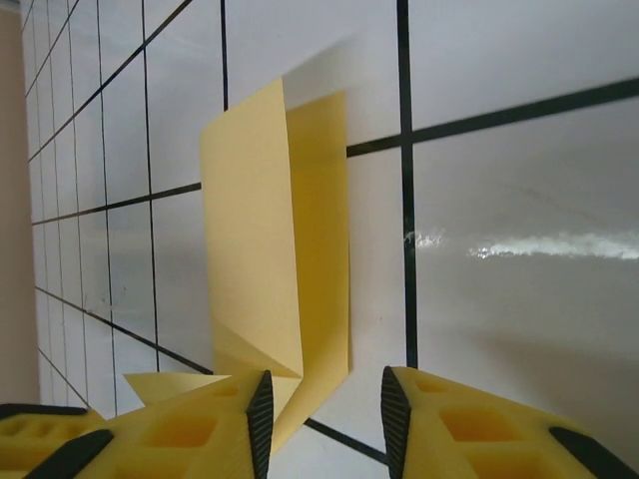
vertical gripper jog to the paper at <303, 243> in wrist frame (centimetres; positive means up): +0.5
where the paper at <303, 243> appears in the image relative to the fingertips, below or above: above
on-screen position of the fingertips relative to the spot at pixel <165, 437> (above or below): above
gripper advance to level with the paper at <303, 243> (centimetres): 6.6
